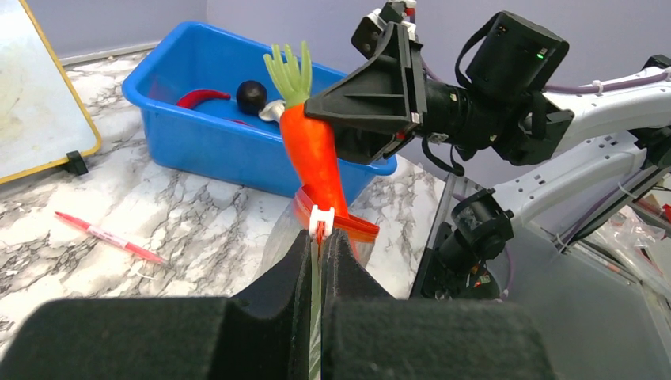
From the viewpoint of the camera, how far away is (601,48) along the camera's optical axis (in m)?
0.61

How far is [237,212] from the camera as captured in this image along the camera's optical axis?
1.681 feet

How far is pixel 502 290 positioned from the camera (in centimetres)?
60.8

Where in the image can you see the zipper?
[356,228]

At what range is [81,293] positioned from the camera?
0.36 m

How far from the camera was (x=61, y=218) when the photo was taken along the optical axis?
40.3 centimetres

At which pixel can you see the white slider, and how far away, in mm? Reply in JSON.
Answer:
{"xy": [318, 215], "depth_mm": 136}

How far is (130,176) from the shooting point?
1.594 feet

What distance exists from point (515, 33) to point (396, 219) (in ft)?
1.33

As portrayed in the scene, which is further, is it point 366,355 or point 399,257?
point 399,257

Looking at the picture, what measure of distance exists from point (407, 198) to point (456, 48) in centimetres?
32.8

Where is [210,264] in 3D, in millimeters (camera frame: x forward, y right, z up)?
(435, -164, -88)

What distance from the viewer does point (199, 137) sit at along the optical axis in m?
0.47

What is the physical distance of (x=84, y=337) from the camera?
1.22 inches

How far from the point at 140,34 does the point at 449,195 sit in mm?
769

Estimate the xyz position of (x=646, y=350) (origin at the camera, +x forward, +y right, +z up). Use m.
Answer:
(0.638, 0.579, -0.292)

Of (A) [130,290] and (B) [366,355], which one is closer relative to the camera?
(B) [366,355]

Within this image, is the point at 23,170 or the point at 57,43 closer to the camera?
the point at 23,170

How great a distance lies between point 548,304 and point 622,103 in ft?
1.31
